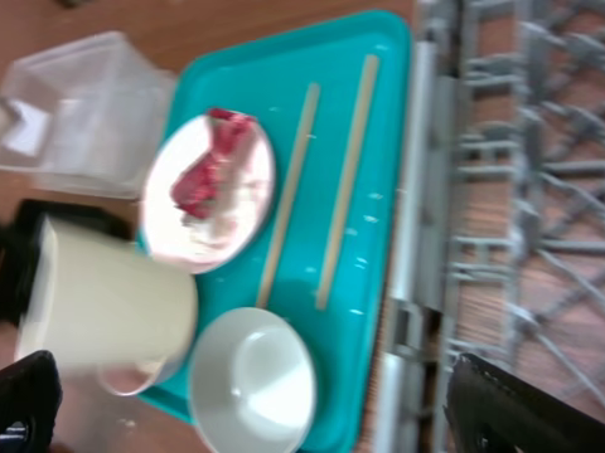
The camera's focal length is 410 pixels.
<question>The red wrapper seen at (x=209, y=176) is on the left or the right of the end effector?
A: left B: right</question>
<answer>A: left</answer>
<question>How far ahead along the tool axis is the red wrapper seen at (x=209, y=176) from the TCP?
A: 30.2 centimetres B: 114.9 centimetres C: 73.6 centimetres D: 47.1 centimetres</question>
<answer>A: 30.2 centimetres</answer>
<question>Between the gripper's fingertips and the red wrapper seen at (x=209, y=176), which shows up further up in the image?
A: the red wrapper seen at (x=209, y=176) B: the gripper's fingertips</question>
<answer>A: the red wrapper seen at (x=209, y=176)</answer>
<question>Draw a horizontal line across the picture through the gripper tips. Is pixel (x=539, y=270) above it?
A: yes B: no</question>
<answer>A: yes</answer>
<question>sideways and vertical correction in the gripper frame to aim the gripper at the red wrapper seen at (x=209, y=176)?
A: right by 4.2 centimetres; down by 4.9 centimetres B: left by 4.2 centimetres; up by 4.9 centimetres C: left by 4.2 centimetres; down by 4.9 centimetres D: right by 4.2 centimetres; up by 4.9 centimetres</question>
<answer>C: left by 4.2 centimetres; down by 4.9 centimetres</answer>
